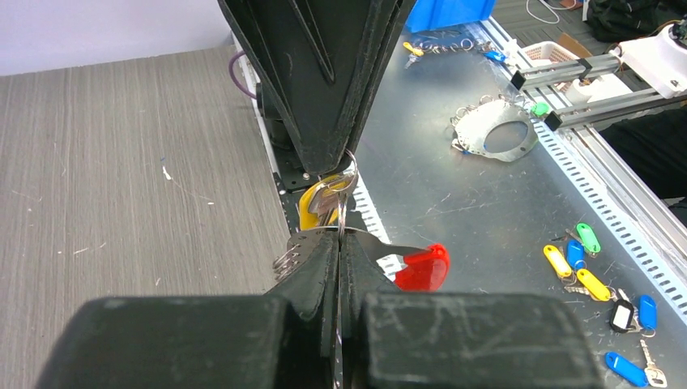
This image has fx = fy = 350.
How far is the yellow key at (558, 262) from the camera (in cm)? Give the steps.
Real span ≈ 4.9 cm
Edges: (547, 245), (567, 276)
Apparent span = sqrt((567 - 547)^2 + (276 - 245)^2) = 37 px
Depth = focal length * real span / apparent span = 350 * 4.9 / 37 = 46.4 cm
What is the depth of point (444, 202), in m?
0.533
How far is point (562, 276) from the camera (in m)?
0.479
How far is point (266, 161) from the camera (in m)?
0.549
